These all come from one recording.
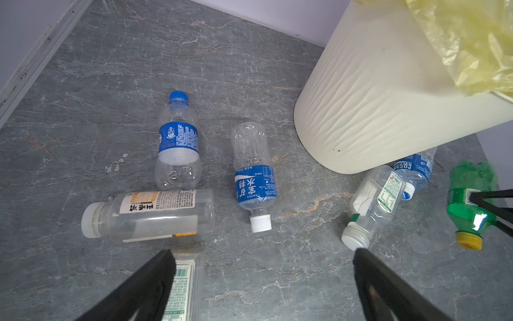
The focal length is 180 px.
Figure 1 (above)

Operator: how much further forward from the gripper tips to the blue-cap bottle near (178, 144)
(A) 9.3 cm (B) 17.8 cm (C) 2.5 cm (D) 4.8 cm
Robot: B
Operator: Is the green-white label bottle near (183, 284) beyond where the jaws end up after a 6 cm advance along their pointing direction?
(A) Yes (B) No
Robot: A
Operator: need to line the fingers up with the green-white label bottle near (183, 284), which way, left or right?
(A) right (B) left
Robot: B
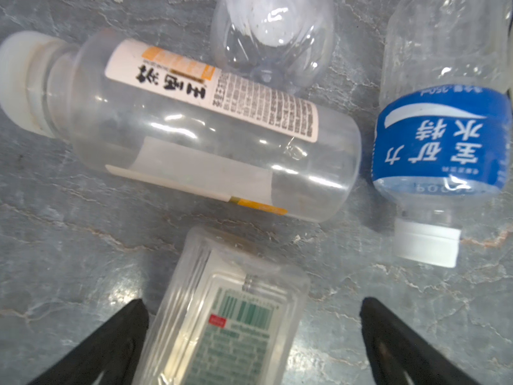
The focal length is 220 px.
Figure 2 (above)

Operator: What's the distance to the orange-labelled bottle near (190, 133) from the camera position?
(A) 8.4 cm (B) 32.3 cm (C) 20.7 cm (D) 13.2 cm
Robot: A
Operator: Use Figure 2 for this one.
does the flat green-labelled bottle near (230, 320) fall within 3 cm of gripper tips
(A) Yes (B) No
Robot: A
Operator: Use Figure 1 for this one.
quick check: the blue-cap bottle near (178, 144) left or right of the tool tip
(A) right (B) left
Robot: B
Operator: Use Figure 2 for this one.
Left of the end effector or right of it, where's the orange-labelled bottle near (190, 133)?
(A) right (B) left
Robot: B
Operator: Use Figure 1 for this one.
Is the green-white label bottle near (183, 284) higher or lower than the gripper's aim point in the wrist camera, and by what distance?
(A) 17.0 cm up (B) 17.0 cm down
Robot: B
